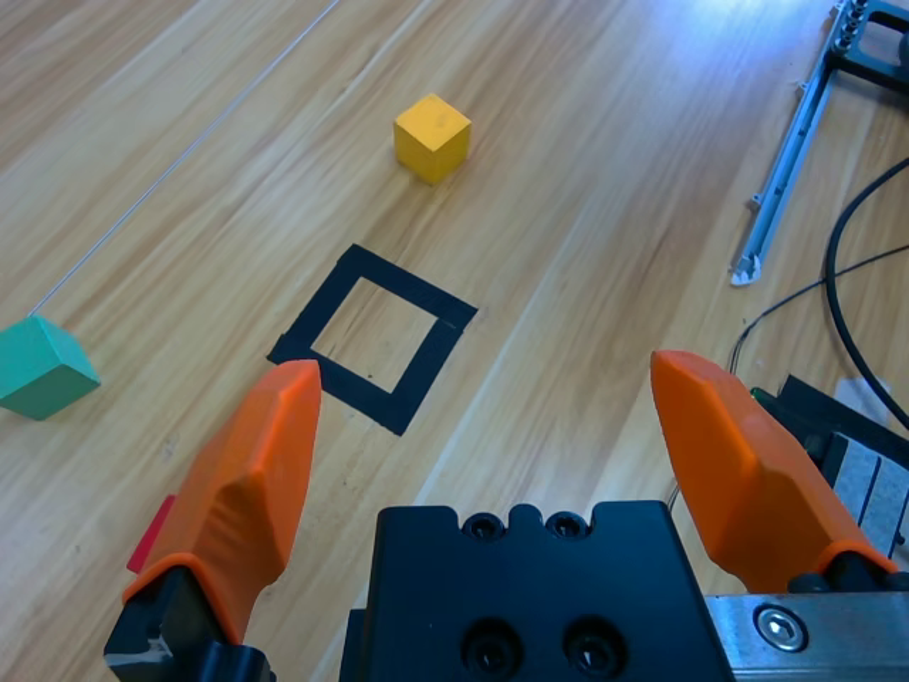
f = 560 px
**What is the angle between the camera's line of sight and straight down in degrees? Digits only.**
23

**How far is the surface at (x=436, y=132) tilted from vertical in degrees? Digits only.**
88

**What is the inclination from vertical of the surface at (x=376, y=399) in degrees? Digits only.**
90

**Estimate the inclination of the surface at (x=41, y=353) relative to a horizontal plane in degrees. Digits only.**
1

